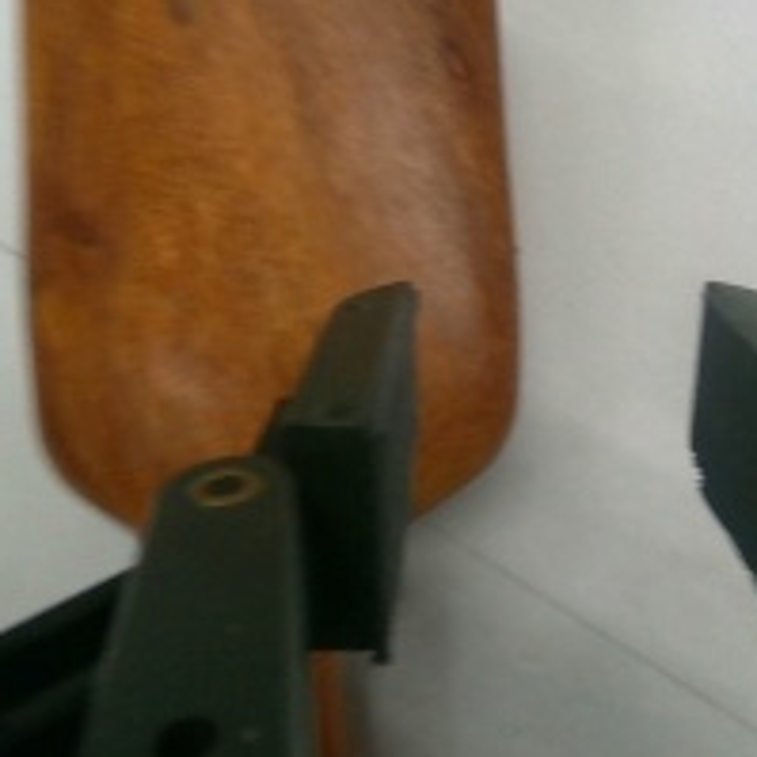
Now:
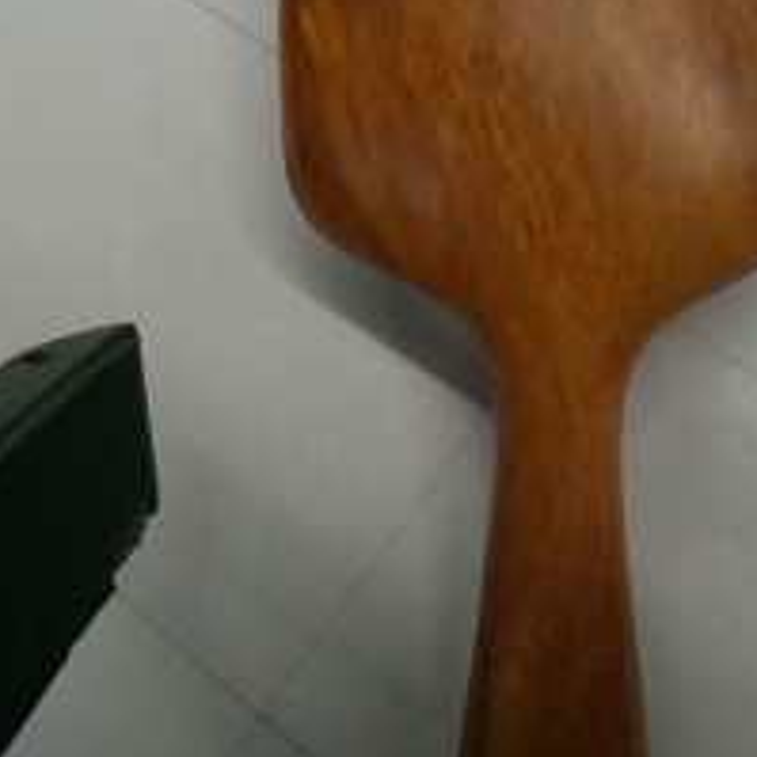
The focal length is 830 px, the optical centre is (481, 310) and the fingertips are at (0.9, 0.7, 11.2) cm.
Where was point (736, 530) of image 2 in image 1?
[474, 710]
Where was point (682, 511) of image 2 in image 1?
[426, 696]
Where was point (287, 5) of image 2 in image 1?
[29, 295]
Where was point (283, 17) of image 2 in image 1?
[26, 301]
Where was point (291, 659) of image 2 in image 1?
out of view
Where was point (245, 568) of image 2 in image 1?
out of view
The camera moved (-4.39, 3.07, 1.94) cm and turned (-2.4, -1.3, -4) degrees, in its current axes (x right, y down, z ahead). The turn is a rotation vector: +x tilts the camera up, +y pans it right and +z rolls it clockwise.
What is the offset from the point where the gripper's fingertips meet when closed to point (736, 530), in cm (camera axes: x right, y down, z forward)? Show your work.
Same point in image 1: (474, 710)
Lens distortion: small
Without the rotation = (474, 710) rotated by (2.4, 1.3, 4) degrees = (467, 667)
Disparity in x = 467 - 736 = -269 px
Pixels from centre = 467 - 481 = -14 px
Depth = (focal length * move right - pixels from centre * move ahead) / disparity = (830 * (-4.39) - (-14) * 1.94) / (-269) = (-3643.7 - (-27.16)) / (-269) = -3616.54 / (-269) = 13.4 cm
Right of the camera = (x - centre x) * depth / focal length = (736 - 481) * 13.4 / 830 = 4.1 cm
Down from the camera = (y - centre y) * depth / focal length = (530 - 310) * 13.4 / 830 = 3.6 cm
Offset = (right, down, depth) - fingertips = (4.1, 3.6, 13.4) - (0.9, 0.7, 11.2) = (3.2, 2.9, 2.2) cm
Is that point where the fingertips would close? no
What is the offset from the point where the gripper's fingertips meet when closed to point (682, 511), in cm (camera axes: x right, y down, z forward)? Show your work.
Same point in image 1: (426, 696)
Lens distortion: small
Without the rotation = (426, 696) rotated by (2.4, 1.3, 4) degrees = (421, 650)
Disparity in x = 421 - 682 = -261 px
Pixels from centre = 421 - 481 = -60 px
Depth = (focal length * move right - pixels from centre * move ahead) / disparity = (830 * (-4.39) - (-60) * 1.94) / (-261) = (-3643.7 - (-116.4)) / (-261) = -3527.3 / (-261) = 13.5 cm
Right of the camera = (x - centre x) * depth / focal length = (682 - 481) * 13.5 / 830 = 3.3 cm
Down from the camera = (y - centre y) * depth / focal length = (511 - 310) * 13.5 / 830 = 3.3 cm
Offset = (right, down, depth) - fingertips = (3.3, 3.3, 13.5) - (0.9, 0.7, 11.2) = (2.4, 2.6, 2.3) cm
Is that point where the fingertips would close? no
